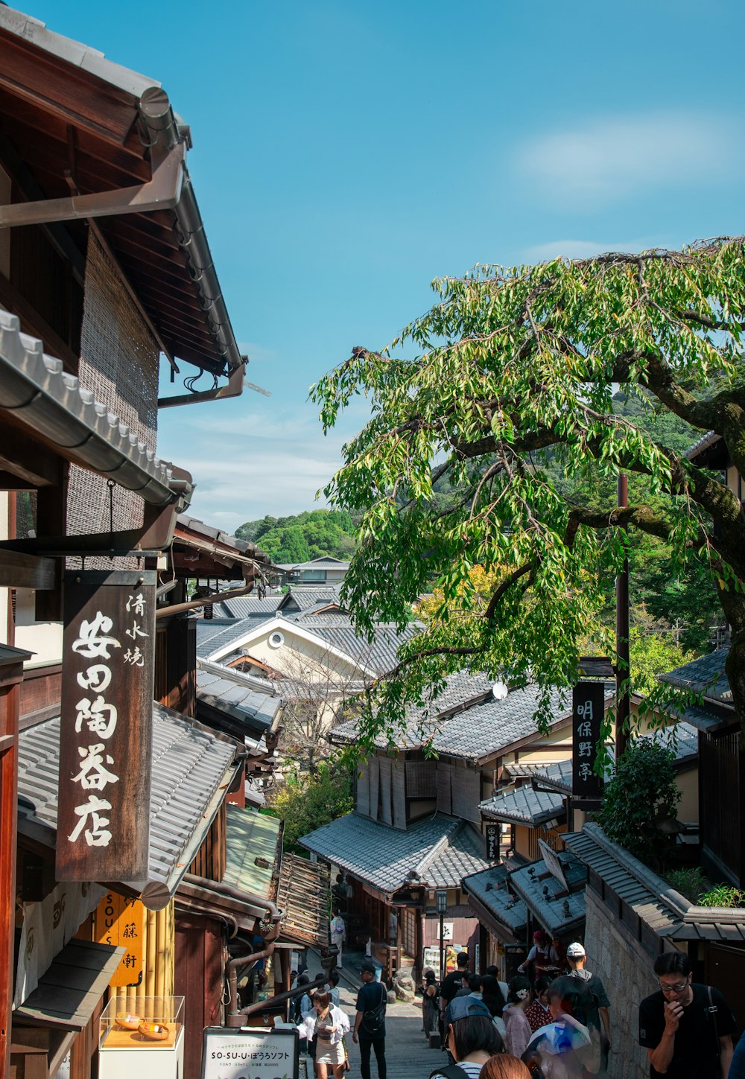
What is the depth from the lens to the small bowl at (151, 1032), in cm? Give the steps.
Edge pixels: (137, 1028), (169, 1034)
Physical span parallel to the image plane ~ 27.9 cm
Span in pixels = sqrt((169 - 137)**2 + (1034 - 1028)**2) = 33 px
Focal length ~ 930 px
Distance = focal length * physical span / span in pixels = 930 * 27.9 / 33 = 786.3 cm
